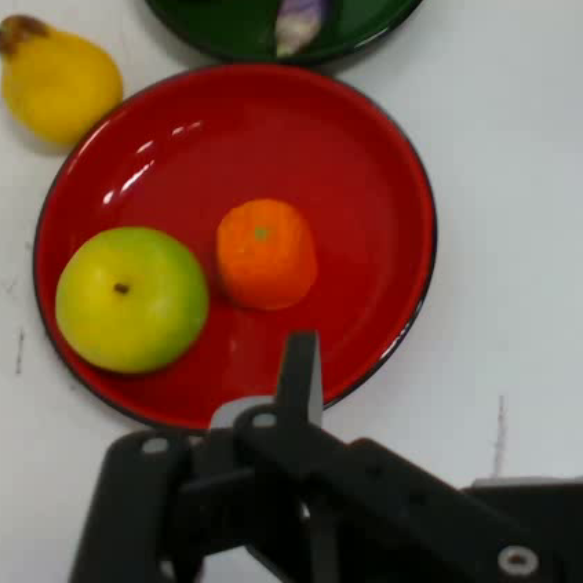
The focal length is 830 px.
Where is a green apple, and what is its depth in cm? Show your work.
Position in the image: (133, 301)
Opposite edges: (55, 300), (208, 300)
Size in pixels = 208 - 55 = 153 px
Physical size ≈ 8.3 cm
Distance = focal length * physical size / size in pixels = 830 * 8.3 / 153 = 45.0 cm
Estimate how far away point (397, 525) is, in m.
0.101
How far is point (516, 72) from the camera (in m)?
0.575
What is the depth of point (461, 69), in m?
0.578
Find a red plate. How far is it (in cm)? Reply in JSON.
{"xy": [379, 199], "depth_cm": 52.3}
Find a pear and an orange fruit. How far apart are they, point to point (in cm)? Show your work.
Pear: at (55, 79), depth ≈ 51.9 cm
Orange fruit: at (265, 255), depth ≈ 47.6 cm
Offset in the image plane ≈ 17.3 cm
Depth offset = 51.9 - 47.6 = 4.3 cm
Total distance = sqrt(offset in the image plane^2 + depth offset^2) = sqrt(17.3^2 + 4.3^2) = 17.8 cm
